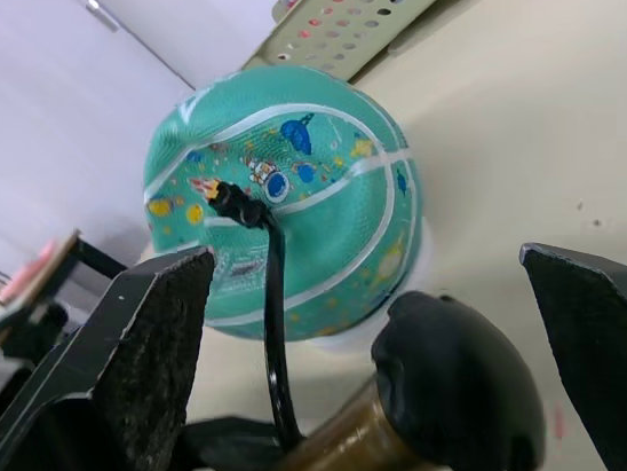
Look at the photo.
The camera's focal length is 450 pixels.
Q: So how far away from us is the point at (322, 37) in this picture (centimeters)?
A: Its depth is about 51.0 cm.
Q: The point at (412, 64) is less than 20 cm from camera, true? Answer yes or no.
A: no
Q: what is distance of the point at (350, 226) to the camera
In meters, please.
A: Maybe 0.213 m.
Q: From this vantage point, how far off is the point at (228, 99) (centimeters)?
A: I'd say 23.8 cm.
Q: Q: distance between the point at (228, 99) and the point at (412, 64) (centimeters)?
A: They're about 29.0 cm apart.
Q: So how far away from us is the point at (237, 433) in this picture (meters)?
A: About 0.172 m from the camera.
